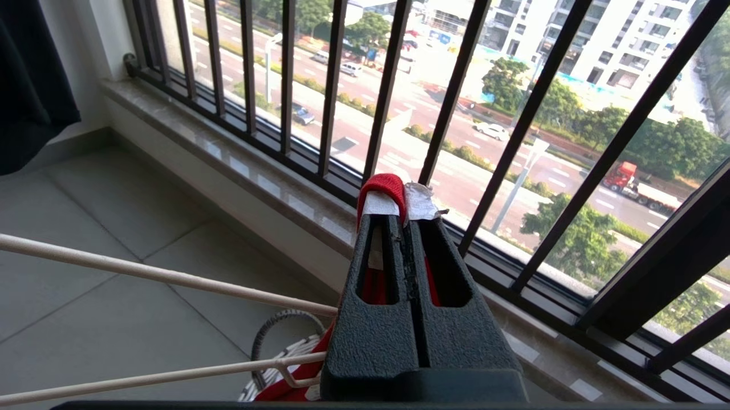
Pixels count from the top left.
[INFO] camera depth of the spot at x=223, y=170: 1.036 meters
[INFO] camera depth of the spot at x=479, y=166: 0.729 meters
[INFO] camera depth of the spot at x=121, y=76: 1.258 meters
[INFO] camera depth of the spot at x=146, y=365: 0.860 meters
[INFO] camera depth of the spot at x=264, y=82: 0.986 meters
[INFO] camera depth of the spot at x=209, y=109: 1.121 meters
